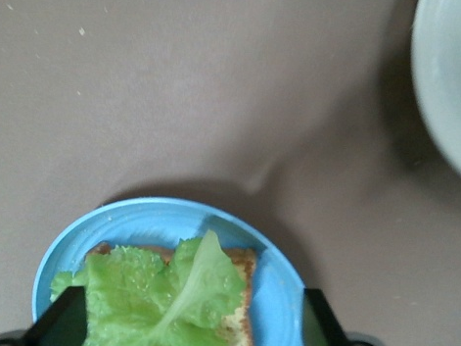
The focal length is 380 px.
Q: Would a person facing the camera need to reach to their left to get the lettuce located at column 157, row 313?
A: No.
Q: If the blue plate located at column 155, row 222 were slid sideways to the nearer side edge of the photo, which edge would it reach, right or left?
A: Left.
